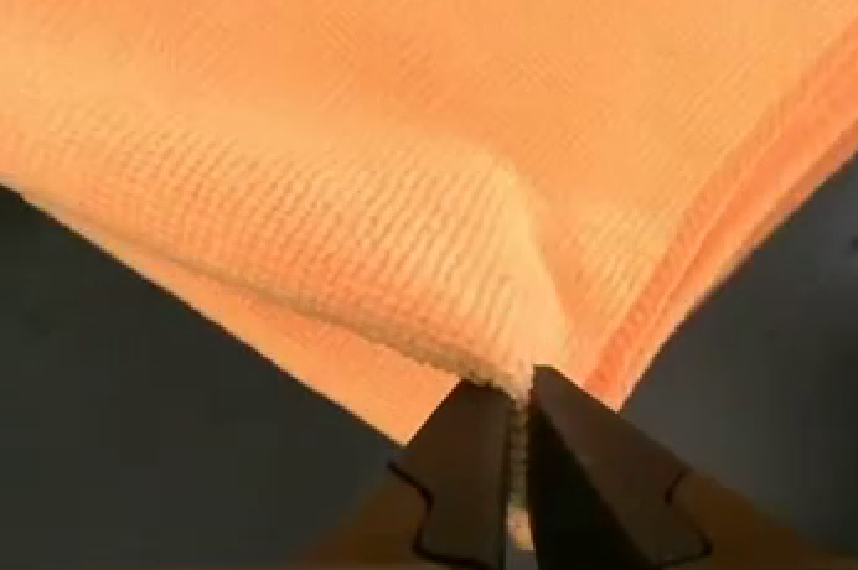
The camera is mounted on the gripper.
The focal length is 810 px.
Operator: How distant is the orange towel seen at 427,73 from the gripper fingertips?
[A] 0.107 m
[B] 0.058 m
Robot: B
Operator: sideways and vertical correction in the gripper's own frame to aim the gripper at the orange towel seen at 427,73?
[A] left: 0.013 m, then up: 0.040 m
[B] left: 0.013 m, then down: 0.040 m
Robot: A
